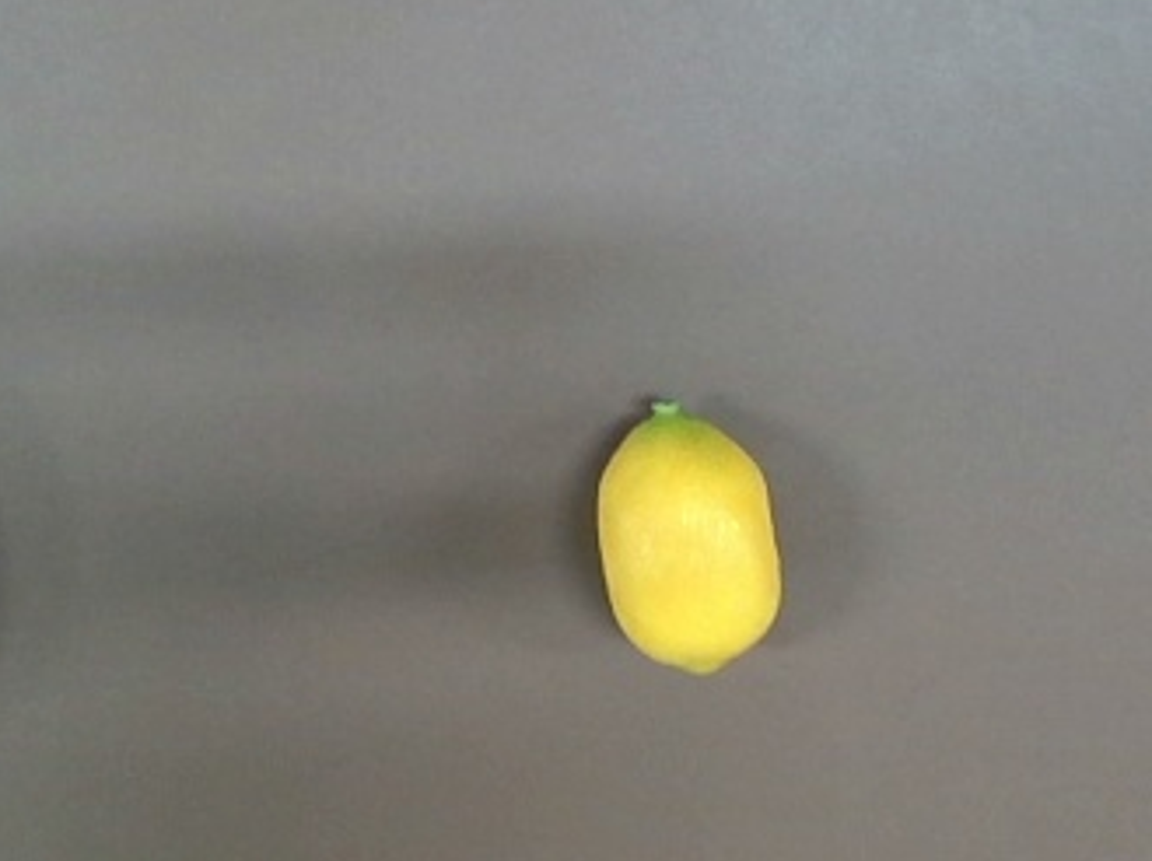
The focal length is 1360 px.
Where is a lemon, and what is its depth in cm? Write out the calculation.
Position in the image: (691, 561)
Edges: (666, 399), (706, 669)
Apparent span = sqrt((706 - 666)**2 + (669 - 399)**2) = 273 px
Actual span ~ 9.1 cm
Depth = focal length * actual span / apparent span = 1360 * 9.1 / 273 = 45.3 cm
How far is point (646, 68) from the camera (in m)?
0.46
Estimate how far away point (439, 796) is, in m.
0.52
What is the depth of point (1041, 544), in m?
0.49
